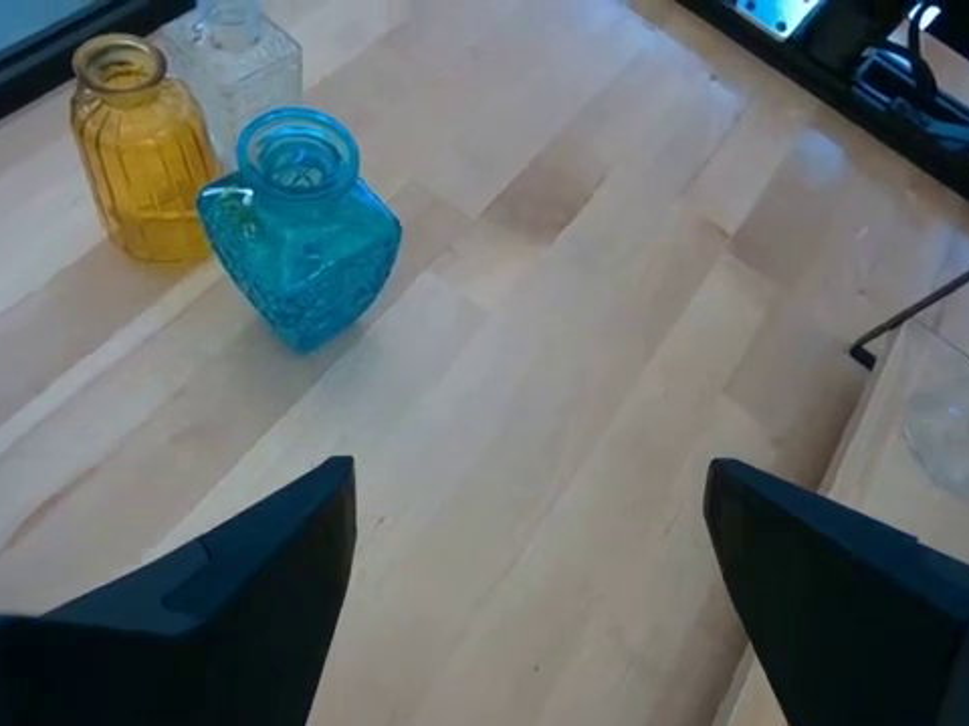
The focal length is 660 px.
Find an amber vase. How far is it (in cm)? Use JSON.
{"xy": [134, 109], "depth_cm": 28.2}
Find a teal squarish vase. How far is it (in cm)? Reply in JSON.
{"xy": [299, 224], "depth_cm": 26.8}
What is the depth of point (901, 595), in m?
0.064
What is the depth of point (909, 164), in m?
0.537
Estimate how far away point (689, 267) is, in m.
0.439
